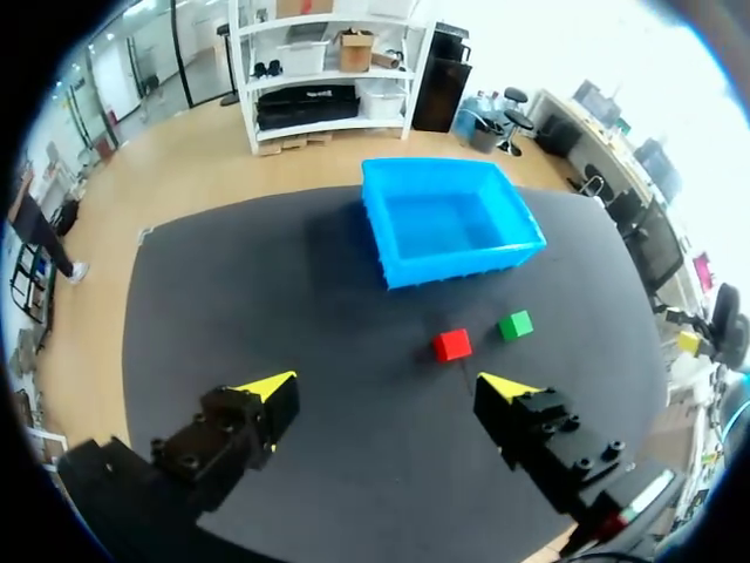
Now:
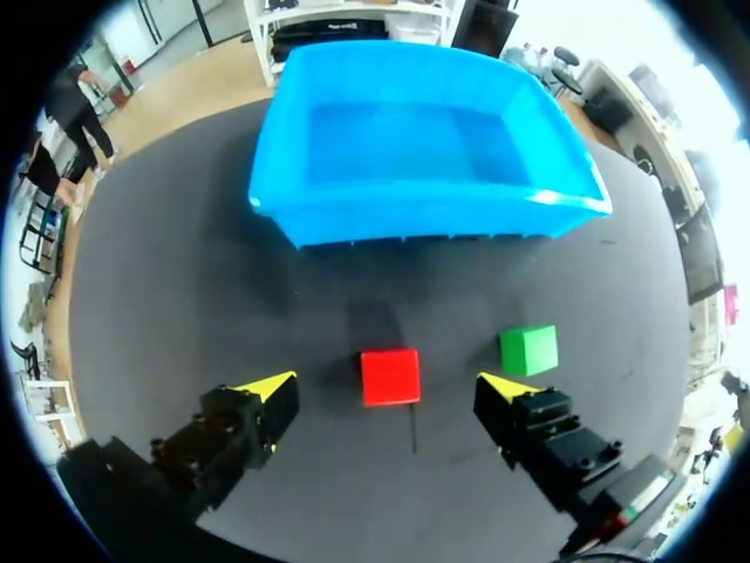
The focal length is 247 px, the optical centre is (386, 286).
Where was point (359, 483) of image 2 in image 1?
[447, 422]
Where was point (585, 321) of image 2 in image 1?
[548, 309]
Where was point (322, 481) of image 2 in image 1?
[425, 427]
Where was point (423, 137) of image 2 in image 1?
[437, 220]
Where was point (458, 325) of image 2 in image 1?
[477, 320]
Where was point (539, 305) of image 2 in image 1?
[517, 303]
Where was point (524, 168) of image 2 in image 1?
[495, 227]
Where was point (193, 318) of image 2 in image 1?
[321, 340]
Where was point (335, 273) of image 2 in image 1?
[411, 302]
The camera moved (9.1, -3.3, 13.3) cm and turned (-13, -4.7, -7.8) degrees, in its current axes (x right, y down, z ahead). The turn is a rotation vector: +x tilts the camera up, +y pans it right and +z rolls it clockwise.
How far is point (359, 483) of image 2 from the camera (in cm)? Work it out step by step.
Same point in image 1: (447, 422)
Lens distortion: too large to triangulate
Depth by eye ~ 13.2 cm
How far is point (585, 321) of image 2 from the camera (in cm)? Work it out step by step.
Same point in image 1: (548, 309)
Lens distortion: too large to triangulate
Depth by eye ~ 17.3 cm
